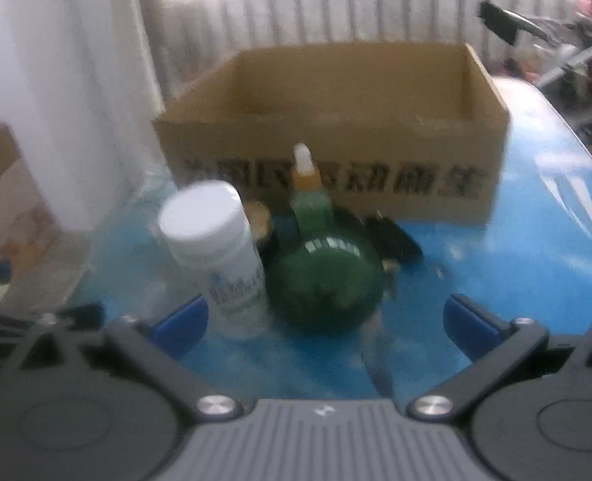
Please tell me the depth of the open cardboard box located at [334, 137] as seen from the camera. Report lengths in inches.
That's 11.6 in.
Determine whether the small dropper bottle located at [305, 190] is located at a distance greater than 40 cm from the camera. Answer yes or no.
no
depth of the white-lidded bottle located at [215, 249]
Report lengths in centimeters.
21.6 cm from the camera.
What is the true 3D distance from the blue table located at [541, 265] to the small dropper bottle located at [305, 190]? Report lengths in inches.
That's roughly 9.0 in.
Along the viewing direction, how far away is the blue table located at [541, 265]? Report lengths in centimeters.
Roughly 28.3 cm from the viewpoint.
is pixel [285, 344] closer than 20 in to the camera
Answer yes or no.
yes
